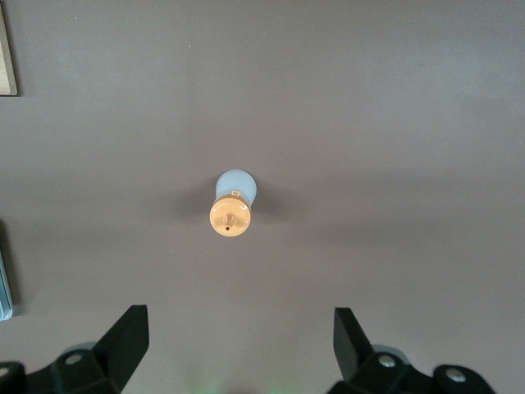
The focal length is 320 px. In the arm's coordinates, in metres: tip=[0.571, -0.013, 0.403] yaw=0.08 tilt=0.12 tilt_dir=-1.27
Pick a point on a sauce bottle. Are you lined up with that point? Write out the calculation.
Sauce bottle: at (231, 208)
Spot straight below the gripper: (249, 183)
Offset right in the picture: about -0.022 m
Offset up in the picture: about -0.011 m
Picture right, in the arm's axes = (cos(yaw), sin(yaw)) = (cos(0.08), sin(0.08)) = (0.997, 0.080)
Picture up, in the arm's axes = (-sin(yaw), cos(yaw)) = (-0.080, 0.997)
Move = offset right * picture right + offset up * picture up = -0.022 * (0.997, 0.080) + (-0.011) * (-0.080, 0.997) = (-0.021, -0.013) m
New position = tip + move = (0.571, -0.013) + (-0.021, -0.013) = (0.550, -0.026) m
Length of the move = sqrt((-0.021)^2 + (-0.013)^2) = 0.025 m
Lined up (within 0.02 m)? 0.025 >= 0.02, so no
